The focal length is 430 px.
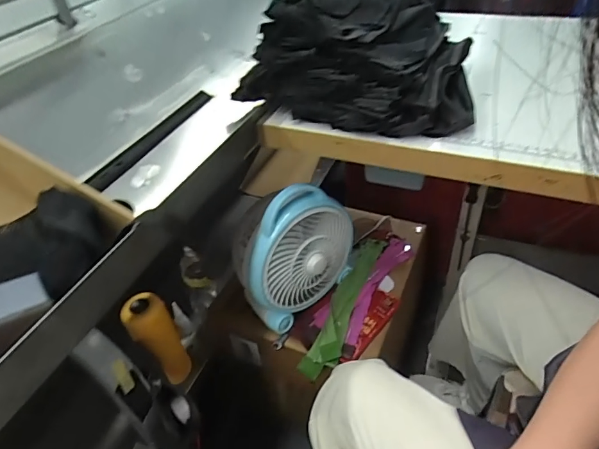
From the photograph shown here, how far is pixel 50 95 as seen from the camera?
2.479 ft

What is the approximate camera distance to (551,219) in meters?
1.008

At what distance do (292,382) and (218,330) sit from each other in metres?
0.178

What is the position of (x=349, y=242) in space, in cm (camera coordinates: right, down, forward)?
(9.1, 3.3, 77.9)

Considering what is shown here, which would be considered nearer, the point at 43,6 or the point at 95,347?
the point at 95,347

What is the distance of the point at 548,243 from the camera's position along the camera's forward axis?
1018mm

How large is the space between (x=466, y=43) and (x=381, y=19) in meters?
0.155

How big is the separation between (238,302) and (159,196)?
0.313 metres

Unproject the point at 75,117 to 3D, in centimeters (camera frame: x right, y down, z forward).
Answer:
(-42.0, -20.0, 79.9)

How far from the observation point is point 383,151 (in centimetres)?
54.2

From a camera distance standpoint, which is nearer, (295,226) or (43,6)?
(295,226)

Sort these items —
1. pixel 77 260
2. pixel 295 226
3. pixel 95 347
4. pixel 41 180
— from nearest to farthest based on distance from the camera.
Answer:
pixel 77 260 → pixel 41 180 → pixel 95 347 → pixel 295 226

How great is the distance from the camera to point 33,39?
849 millimetres

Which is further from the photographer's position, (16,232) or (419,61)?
(419,61)

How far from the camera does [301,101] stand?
572 millimetres

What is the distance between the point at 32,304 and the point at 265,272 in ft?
1.131

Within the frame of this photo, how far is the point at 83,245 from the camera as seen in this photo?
0.408 metres

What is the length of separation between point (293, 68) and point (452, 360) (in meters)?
0.704

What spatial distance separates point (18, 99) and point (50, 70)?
96 mm

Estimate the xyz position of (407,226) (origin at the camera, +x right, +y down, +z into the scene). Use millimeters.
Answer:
(248, 5, 980)

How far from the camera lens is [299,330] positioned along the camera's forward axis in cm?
74.1

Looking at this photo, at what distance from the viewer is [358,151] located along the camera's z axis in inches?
21.75

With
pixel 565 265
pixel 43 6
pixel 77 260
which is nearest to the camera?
pixel 77 260
